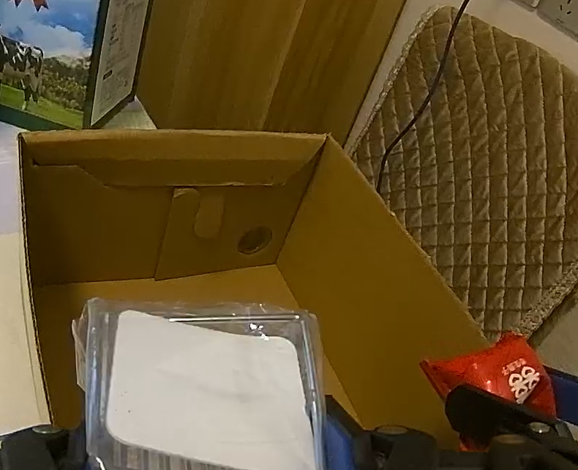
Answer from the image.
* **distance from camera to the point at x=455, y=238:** 74.0 cm
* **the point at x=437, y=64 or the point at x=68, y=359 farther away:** the point at x=437, y=64
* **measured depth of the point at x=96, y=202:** 33.0 cm
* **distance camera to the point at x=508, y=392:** 18.9 cm
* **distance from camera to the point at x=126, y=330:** 13.4 cm
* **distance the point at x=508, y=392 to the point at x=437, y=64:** 63.5 cm
